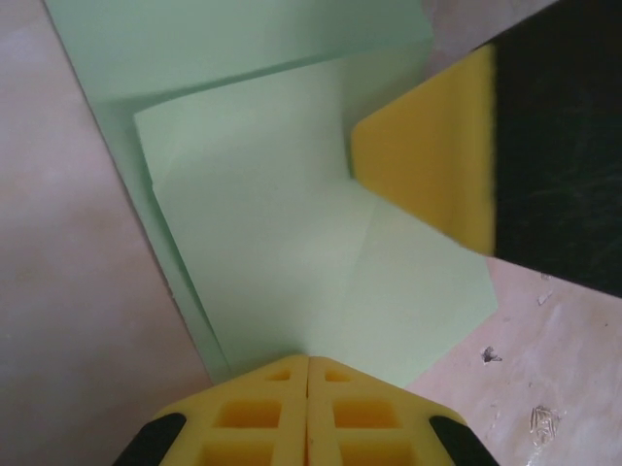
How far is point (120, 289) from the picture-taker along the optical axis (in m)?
0.077

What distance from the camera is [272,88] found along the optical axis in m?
0.095

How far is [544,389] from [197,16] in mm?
171

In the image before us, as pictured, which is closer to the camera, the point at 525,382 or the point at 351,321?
the point at 351,321

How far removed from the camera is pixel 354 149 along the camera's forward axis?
0.320ft

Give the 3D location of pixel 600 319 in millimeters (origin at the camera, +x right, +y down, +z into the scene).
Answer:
(132, 37, 169)

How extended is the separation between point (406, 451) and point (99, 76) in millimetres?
89

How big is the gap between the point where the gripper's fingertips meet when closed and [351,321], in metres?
0.019

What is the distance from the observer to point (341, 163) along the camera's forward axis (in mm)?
105

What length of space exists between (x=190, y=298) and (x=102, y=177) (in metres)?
0.031

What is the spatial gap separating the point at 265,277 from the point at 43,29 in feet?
0.221

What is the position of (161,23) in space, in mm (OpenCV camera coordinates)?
(-31, -47, 83)

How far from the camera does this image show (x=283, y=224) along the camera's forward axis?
0.314 feet

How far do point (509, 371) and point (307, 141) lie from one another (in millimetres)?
110

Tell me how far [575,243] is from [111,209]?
0.082 metres

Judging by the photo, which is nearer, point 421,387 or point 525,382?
point 421,387

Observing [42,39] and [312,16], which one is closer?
[42,39]

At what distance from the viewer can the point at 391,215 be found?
113 millimetres

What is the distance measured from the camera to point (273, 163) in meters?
0.095

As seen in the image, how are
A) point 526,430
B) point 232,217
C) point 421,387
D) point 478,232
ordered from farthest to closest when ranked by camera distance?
point 526,430
point 421,387
point 232,217
point 478,232

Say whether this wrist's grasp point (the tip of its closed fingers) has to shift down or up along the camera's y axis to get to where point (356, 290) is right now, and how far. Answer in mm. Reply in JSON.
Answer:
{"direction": "up", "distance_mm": 19}

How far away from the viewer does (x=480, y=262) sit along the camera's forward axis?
0.132 meters

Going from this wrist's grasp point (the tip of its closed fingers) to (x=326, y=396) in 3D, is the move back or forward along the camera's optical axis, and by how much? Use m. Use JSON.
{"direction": "back", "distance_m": 0.024}

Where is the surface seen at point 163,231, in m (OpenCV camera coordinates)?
(-0.030, -0.001, 0.082)

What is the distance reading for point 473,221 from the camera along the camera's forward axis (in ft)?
0.209

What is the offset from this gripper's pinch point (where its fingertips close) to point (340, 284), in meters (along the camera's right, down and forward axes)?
(0.009, -0.021, 0.010)

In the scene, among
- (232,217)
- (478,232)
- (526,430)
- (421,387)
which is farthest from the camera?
(526,430)
